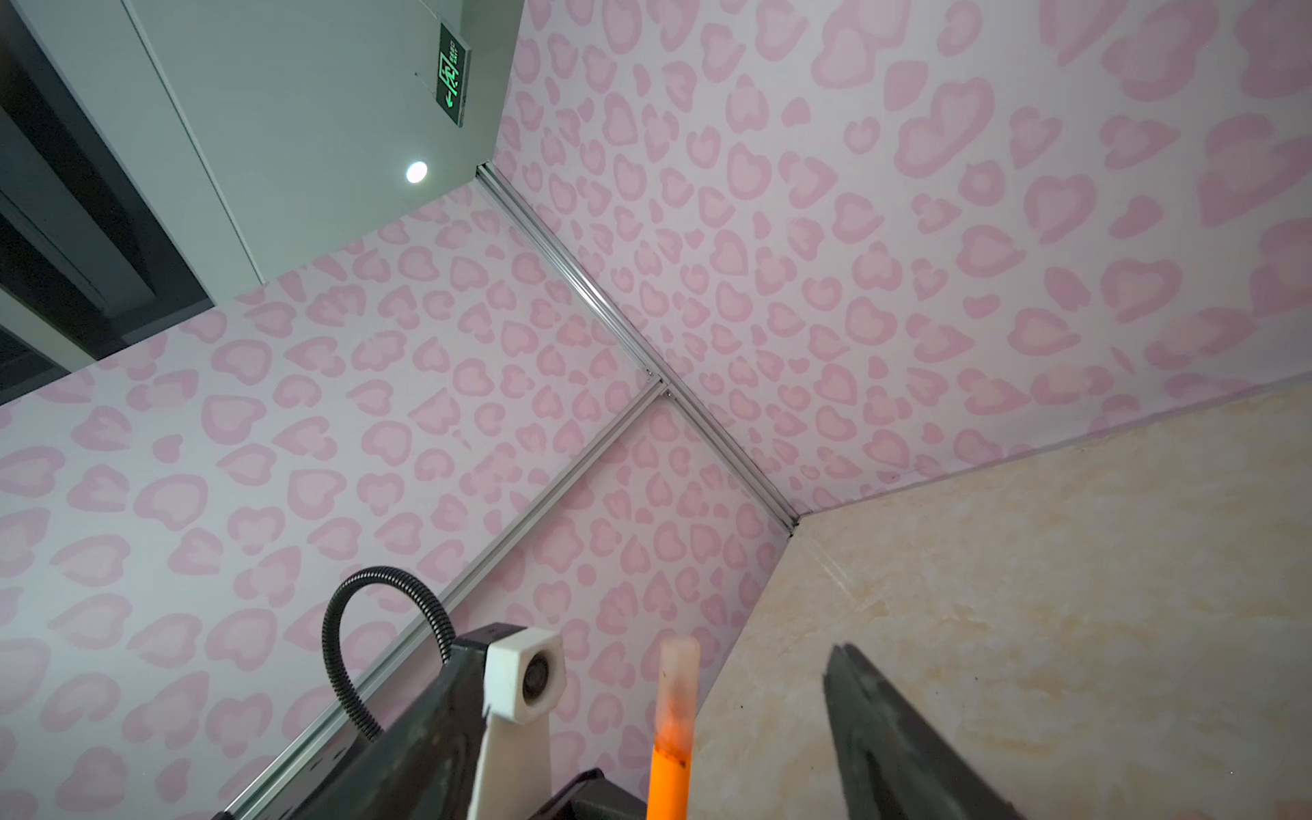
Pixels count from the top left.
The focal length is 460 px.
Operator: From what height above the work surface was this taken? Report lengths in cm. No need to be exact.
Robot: 39 centimetres
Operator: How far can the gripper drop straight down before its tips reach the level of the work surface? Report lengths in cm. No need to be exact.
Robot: 35 centimetres
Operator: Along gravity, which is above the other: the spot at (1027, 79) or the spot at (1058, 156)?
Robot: the spot at (1027, 79)
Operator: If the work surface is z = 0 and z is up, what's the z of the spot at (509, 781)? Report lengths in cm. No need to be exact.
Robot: 32 centimetres
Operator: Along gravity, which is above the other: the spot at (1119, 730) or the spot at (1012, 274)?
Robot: the spot at (1012, 274)
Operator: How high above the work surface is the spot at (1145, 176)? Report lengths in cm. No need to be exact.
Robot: 21 centimetres
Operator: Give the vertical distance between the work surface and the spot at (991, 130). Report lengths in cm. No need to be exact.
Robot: 33 centimetres
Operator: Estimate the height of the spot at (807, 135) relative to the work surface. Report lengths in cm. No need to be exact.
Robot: 47 centimetres
